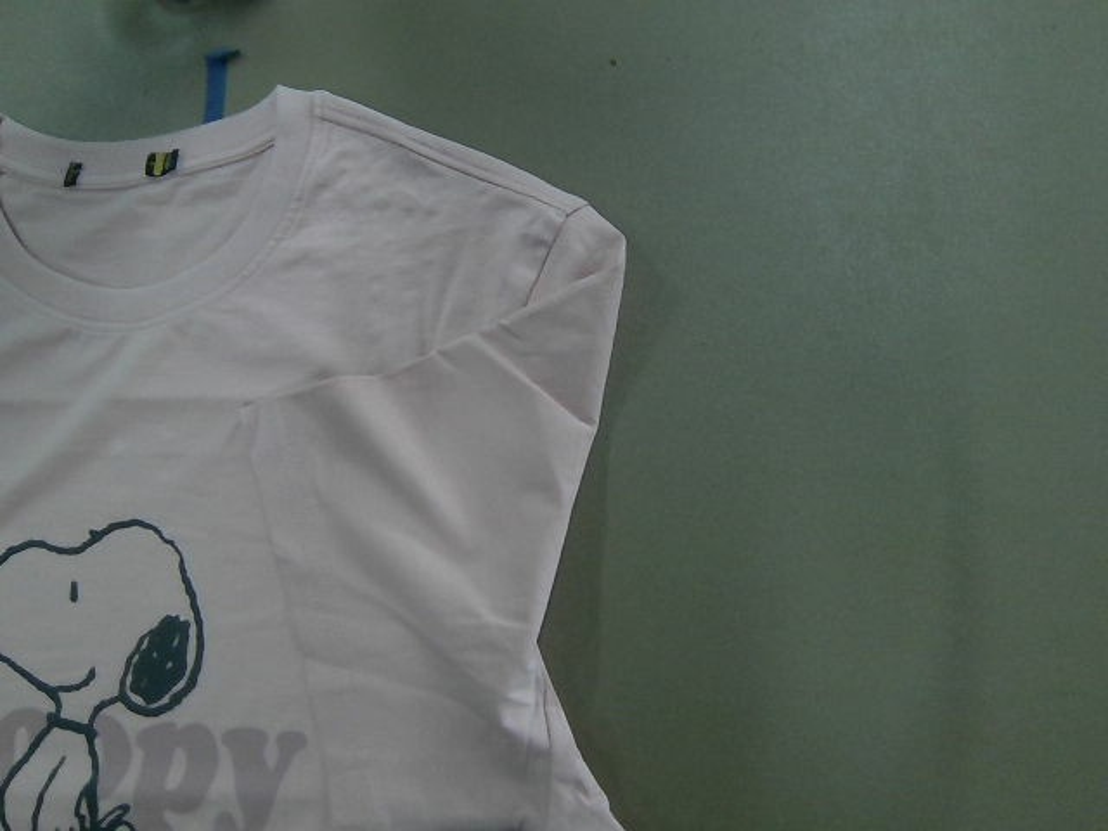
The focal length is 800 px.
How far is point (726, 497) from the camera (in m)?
0.296
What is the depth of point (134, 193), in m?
0.371
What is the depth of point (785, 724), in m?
0.279
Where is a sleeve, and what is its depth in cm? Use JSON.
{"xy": [418, 485], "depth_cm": 31.9}
